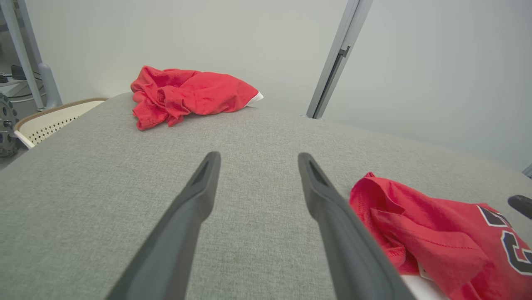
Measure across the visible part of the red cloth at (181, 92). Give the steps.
Real span: about 22.2 cm
Edge pixels: (133, 99), (247, 83)
Apparent span = sqrt((247 - 133)^2 + (99 - 83)^2) = 115 px
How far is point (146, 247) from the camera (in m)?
0.058
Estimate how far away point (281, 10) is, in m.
0.598
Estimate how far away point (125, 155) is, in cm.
26.3
